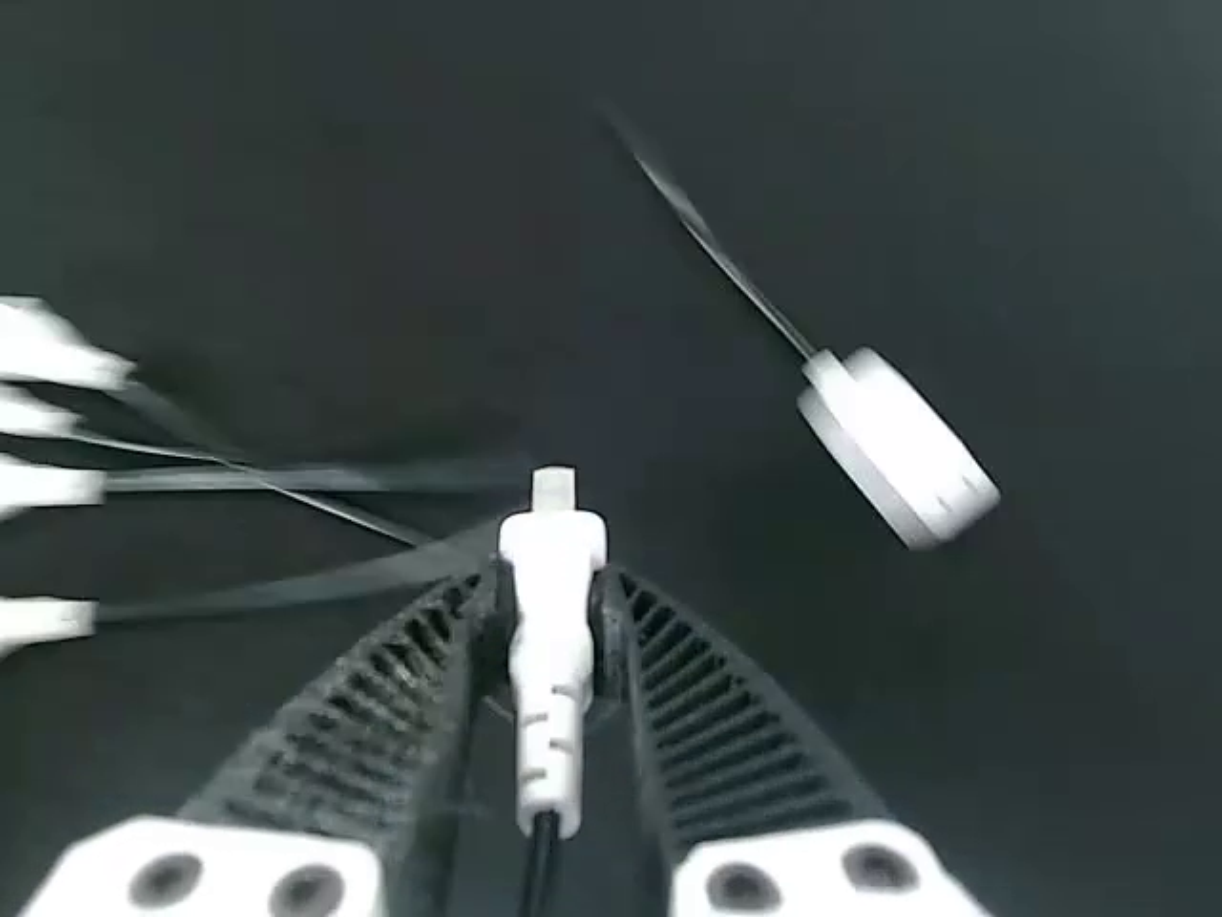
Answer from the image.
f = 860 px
> Depth of the white plug at (905, 459) from the viewer?
Approximately 10.9 in.
> wondering how long the white plug at (905, 459) is
Approximately 3.0 in.
